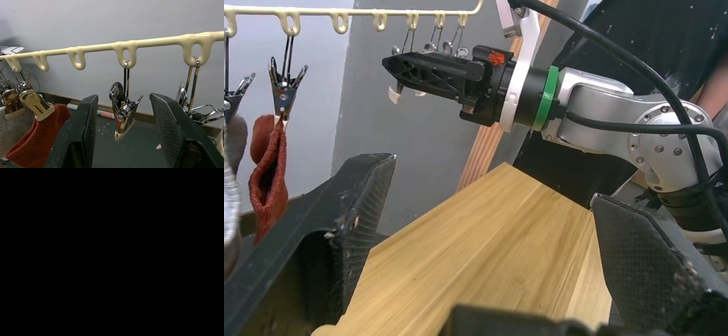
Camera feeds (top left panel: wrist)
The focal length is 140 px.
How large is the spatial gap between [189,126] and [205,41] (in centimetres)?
6.7

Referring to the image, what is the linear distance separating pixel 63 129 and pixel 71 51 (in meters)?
0.081

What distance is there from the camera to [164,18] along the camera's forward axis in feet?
2.302

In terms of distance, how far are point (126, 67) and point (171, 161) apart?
0.083 m

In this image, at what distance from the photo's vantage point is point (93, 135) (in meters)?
0.079

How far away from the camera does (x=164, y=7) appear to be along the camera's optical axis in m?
0.678

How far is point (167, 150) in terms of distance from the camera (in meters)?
0.075

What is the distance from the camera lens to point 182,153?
0.203ft

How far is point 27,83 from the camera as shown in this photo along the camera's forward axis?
6.25 inches

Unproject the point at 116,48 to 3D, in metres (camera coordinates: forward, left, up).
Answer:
(0.117, -0.004, 0.030)

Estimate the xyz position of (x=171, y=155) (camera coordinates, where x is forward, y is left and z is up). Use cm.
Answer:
(7.1, -3.1, -3.8)

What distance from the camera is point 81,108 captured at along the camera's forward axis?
0.259ft

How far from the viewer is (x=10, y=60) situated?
5.81 inches

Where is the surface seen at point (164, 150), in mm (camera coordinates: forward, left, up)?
(80, -31, -40)

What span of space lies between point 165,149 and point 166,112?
2.0cm

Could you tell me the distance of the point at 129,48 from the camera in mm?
114

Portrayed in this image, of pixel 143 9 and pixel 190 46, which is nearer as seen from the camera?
pixel 190 46

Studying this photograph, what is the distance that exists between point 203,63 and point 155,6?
705mm
